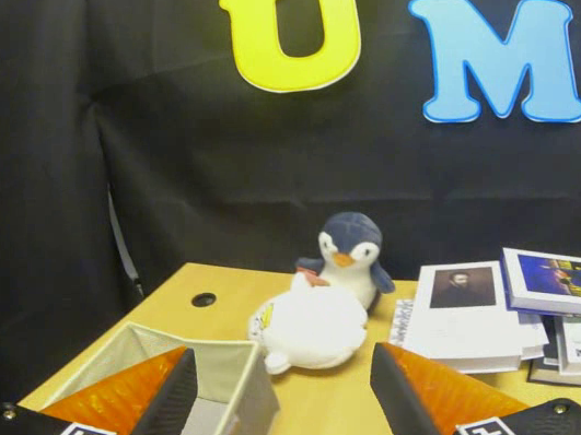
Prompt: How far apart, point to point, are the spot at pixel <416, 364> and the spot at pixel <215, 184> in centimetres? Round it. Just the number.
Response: 85

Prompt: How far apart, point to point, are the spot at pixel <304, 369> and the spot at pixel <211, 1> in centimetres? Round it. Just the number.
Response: 96

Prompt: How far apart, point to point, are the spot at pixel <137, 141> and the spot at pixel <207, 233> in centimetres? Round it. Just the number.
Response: 38

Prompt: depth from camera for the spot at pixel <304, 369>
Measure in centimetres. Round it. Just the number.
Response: 54

